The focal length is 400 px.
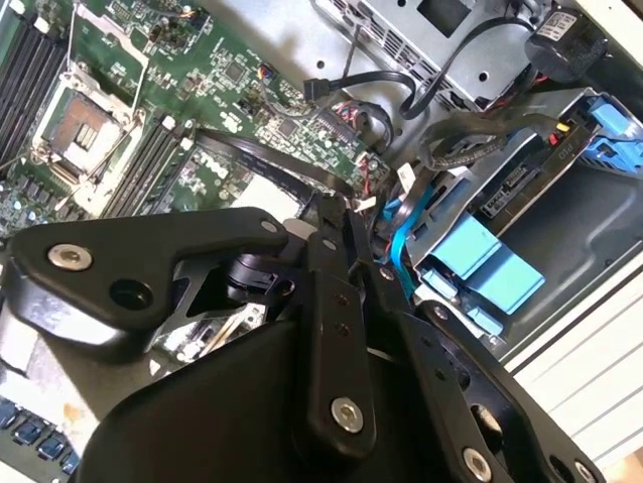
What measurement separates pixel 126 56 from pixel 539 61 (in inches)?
11.60

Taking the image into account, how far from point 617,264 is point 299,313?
0.173 m

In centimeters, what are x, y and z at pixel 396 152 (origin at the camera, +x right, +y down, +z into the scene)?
(6.2, -7.3, 32.8)

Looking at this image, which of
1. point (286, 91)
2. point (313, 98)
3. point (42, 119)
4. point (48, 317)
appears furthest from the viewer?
point (42, 119)

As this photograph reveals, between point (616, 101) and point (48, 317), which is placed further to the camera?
point (616, 101)

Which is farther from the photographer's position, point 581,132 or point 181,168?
point 181,168

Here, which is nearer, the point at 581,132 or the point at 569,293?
the point at 581,132

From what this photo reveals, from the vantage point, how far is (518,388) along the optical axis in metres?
0.096

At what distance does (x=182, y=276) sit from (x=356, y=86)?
0.263 metres

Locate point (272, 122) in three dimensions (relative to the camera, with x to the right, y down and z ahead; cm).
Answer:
(-3.9, -9.6, 31.9)

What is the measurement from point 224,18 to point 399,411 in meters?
0.325

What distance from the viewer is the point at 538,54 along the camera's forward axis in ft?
0.630

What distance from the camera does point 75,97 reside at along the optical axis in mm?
325

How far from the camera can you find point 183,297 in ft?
0.300

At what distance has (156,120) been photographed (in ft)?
1.039

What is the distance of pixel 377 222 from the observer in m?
0.259

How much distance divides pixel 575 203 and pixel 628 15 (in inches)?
4.86

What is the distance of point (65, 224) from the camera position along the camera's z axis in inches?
2.90

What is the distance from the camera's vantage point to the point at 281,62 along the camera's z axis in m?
0.316

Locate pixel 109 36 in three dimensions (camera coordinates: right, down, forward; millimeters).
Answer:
(-167, -162, 310)

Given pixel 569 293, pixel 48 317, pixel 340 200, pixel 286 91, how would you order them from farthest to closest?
1. pixel 286 91
2. pixel 569 293
3. pixel 340 200
4. pixel 48 317

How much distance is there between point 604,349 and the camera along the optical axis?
0.372 m

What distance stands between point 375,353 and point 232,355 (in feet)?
0.113
